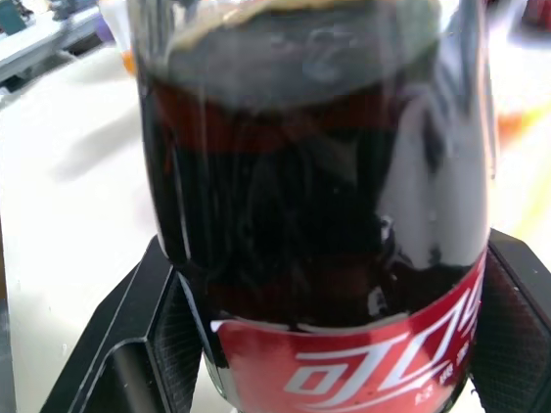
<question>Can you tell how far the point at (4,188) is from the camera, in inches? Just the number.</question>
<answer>15.9</answer>
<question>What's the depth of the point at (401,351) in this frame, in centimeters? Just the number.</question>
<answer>5.5</answer>
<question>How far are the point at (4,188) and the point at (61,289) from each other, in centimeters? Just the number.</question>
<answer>21.0</answer>
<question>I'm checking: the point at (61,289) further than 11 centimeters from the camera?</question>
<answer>Yep.</answer>
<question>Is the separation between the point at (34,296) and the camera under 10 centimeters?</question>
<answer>Nope.</answer>
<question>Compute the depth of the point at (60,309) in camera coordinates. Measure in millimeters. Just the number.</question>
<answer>254</answer>
